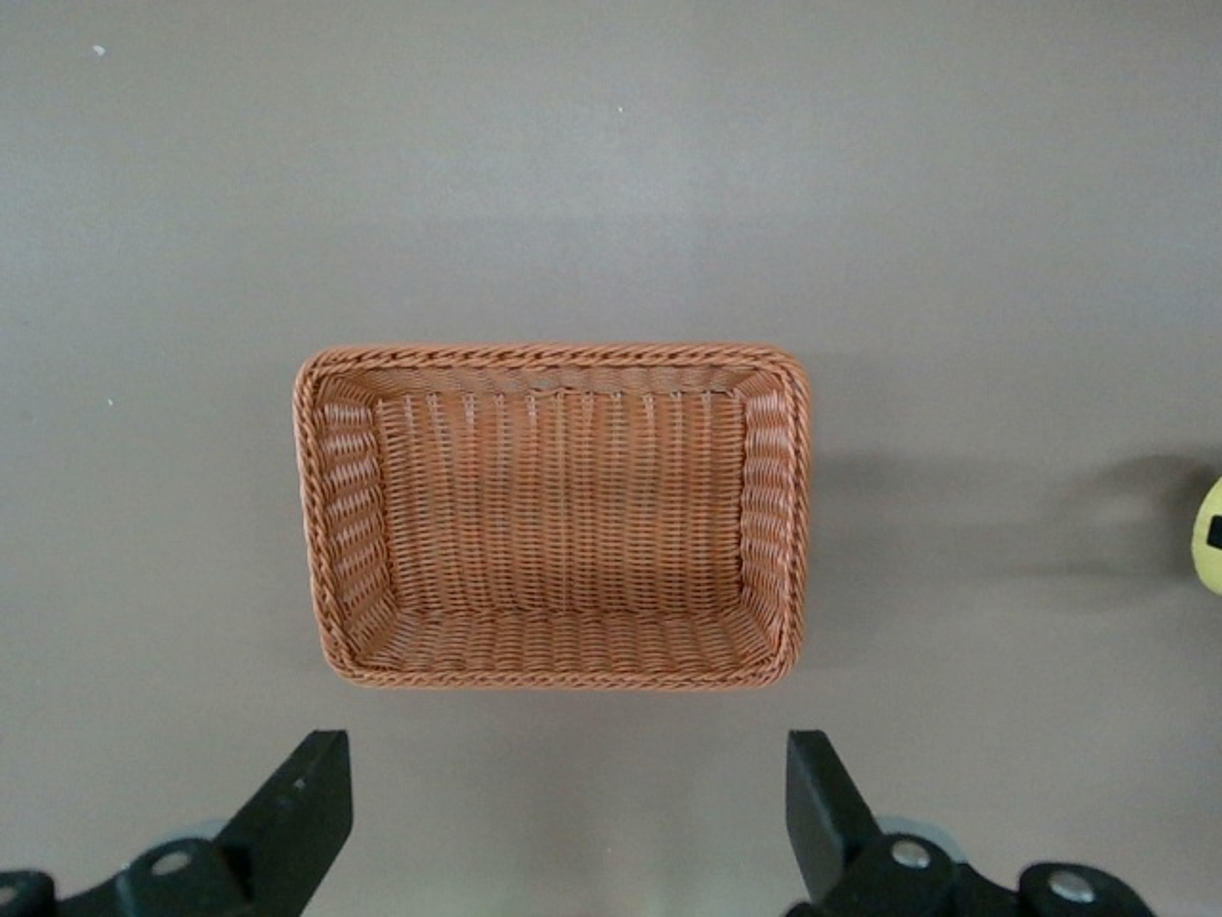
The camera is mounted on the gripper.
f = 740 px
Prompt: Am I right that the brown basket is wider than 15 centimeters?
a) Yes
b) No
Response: a)

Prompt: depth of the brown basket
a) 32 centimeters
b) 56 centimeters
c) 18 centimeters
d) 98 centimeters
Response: b)

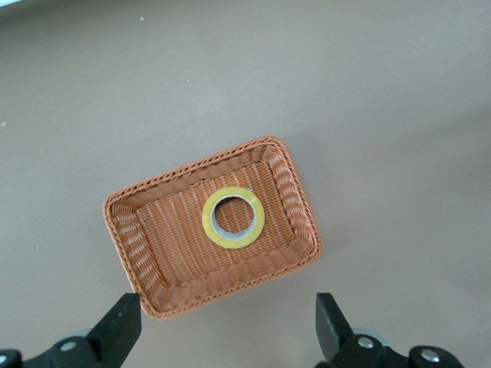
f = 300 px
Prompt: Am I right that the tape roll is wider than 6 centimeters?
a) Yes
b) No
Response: a)

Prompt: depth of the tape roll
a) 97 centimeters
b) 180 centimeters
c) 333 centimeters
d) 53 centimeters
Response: d)

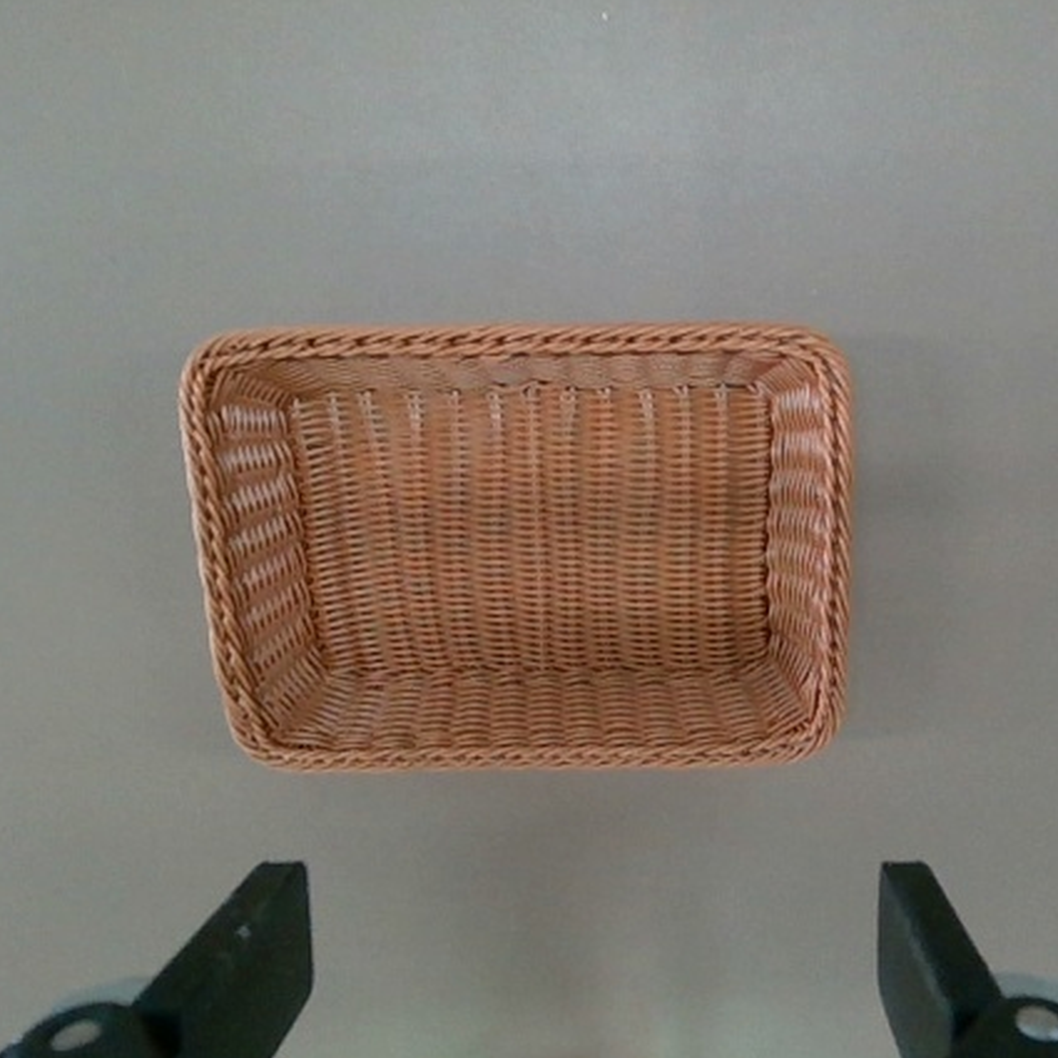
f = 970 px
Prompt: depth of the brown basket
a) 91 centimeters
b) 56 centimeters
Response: b)

